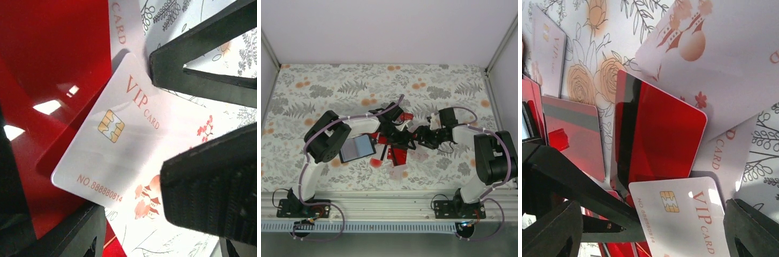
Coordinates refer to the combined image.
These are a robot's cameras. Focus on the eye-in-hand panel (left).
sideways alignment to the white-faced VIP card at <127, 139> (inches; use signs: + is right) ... -0.6
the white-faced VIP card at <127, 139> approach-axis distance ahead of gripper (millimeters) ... 17
